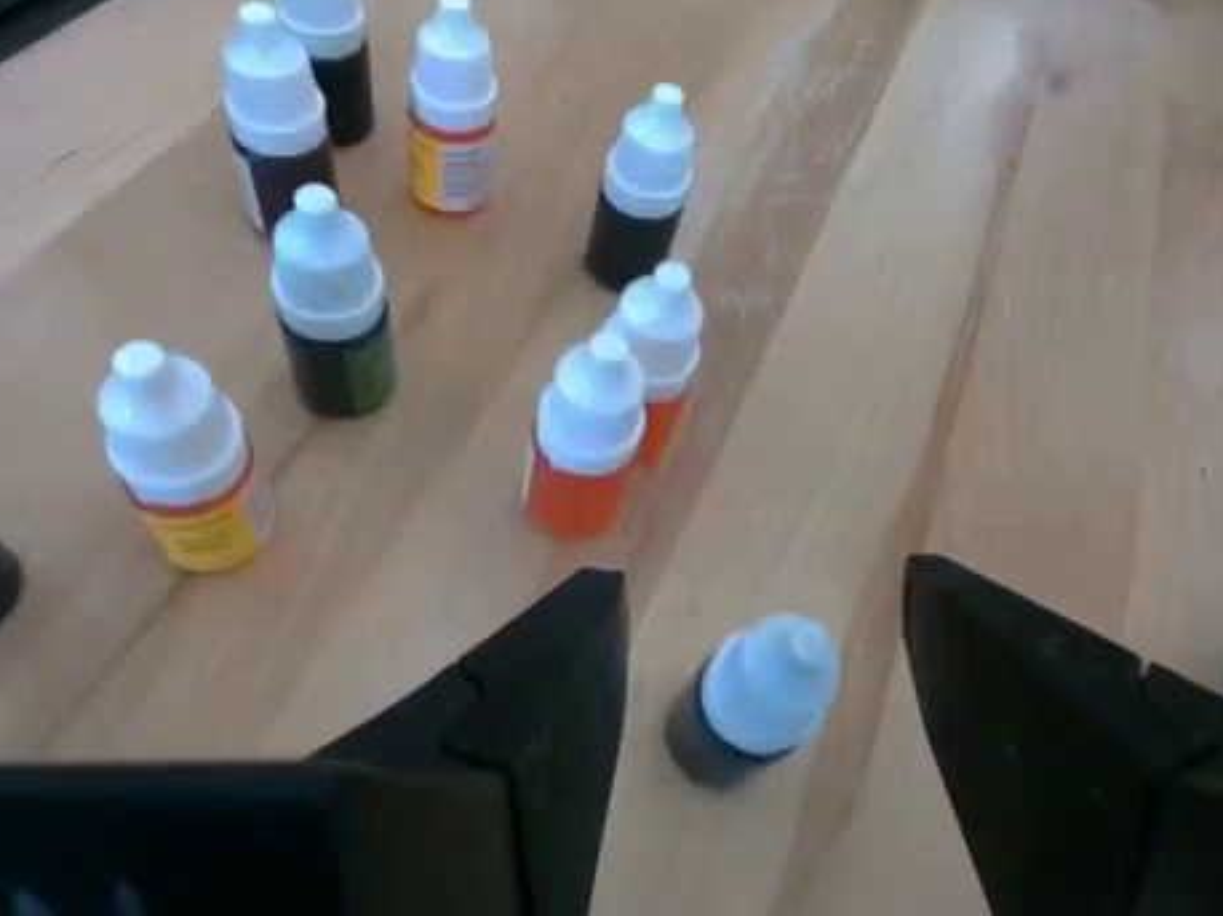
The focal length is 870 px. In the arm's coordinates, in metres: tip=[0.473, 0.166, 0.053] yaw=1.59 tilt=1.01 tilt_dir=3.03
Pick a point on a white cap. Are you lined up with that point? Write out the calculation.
White cap: pixel (746, 698)
Where the gripper would land if lowered straight down: (740, 630)
Gap right in the image: about 0.002 m
Gap up in the image: about -0.008 m
Image right, in the arm's axes = (cos(yaw), sin(yaw)) = (cos(1.59), sin(1.59)) = (-0.019, 1.000)
Image up, in the arm's axes = (-sin(yaw), cos(yaw)) = (-1.000, -0.019)
Move = gap right * image right + gap up * image up = 0.002 * (-0.019, 1.000) + (-0.008) * (-1.000, -0.019) = (0.008, 0.002) m
Target = tip + move = (0.473, 0.166) + (0.008, 0.002) = (0.481, 0.168) m
Distance to move = sqrt(0.008^2 + 0.002^2) = 0.008 m
Lined up (within 0.02 m)? 0.008 < 0.02, so yes
